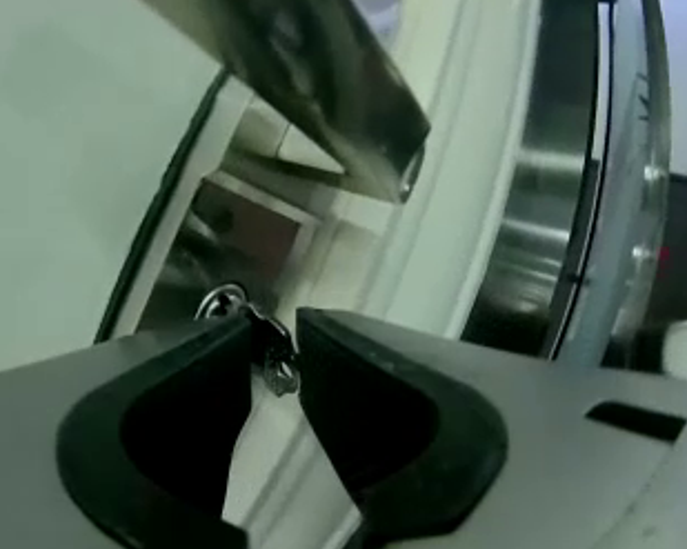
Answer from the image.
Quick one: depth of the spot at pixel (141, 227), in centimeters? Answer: The camera is separated from the spot at pixel (141, 227) by 9.0 cm.
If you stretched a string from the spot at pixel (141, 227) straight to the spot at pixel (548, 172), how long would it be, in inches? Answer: The distance from the spot at pixel (141, 227) to the spot at pixel (548, 172) is 17.1 in.
